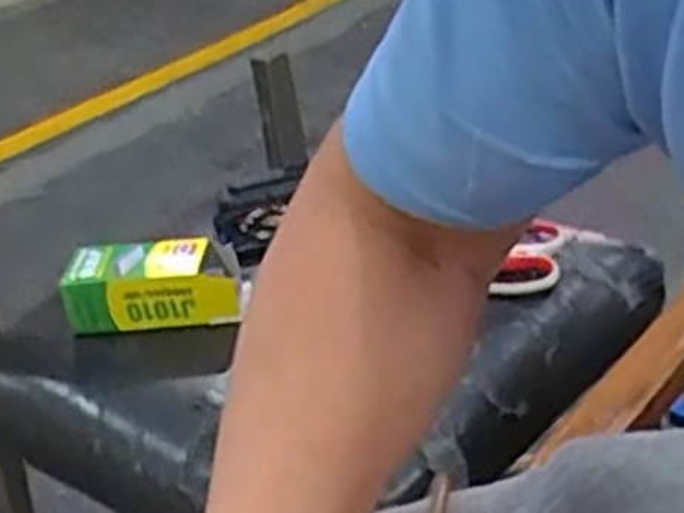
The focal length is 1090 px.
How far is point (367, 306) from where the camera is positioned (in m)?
0.425

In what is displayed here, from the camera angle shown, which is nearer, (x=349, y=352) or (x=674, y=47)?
(x=674, y=47)

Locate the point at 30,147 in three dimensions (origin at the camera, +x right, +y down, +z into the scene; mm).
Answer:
(-750, -262, 2591)

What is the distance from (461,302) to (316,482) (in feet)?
0.329

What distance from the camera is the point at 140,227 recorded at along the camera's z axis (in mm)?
2592

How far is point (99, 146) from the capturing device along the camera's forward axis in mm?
2486

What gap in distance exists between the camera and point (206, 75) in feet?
9.166

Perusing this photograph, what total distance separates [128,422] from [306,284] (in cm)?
43.5

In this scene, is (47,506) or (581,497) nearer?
(581,497)

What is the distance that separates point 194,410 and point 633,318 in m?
0.372

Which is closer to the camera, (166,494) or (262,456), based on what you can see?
(262,456)

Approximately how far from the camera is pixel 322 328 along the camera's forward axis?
1.382 ft

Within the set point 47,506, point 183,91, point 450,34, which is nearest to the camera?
point 450,34

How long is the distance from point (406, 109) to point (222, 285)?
0.525 m

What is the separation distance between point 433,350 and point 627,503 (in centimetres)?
12.7

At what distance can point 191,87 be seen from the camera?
2740 mm

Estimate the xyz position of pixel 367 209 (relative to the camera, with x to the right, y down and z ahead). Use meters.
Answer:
(0.010, -0.019, 0.439)

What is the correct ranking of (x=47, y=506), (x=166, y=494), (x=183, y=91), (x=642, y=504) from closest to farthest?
1. (x=642, y=504)
2. (x=166, y=494)
3. (x=47, y=506)
4. (x=183, y=91)

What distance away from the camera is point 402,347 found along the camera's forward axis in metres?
0.433

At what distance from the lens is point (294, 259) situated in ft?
1.446

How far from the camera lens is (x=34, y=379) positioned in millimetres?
893

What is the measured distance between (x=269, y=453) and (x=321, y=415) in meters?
0.024

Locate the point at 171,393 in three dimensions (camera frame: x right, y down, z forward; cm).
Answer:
(-13.3, 10.7, 84.2)
